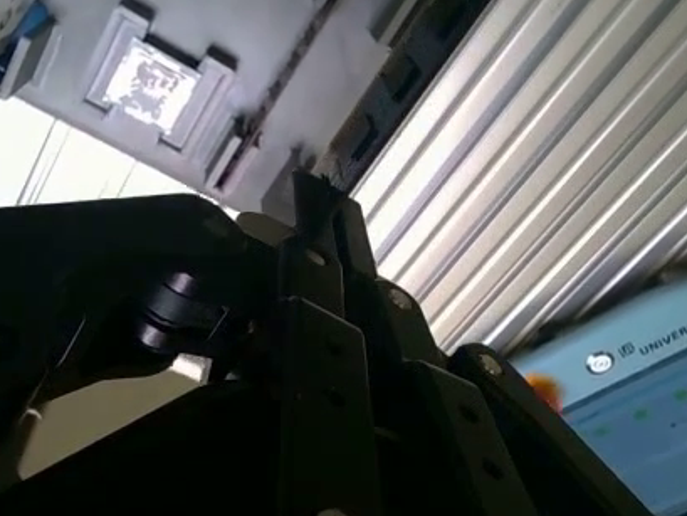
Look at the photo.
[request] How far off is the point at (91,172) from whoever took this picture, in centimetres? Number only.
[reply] 36.1
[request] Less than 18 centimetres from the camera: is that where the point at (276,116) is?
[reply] No.
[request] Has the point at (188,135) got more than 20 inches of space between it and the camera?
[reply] No.
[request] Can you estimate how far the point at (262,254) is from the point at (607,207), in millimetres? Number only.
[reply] 336
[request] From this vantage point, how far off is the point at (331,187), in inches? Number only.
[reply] 6.0
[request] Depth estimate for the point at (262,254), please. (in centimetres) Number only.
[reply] 11.6
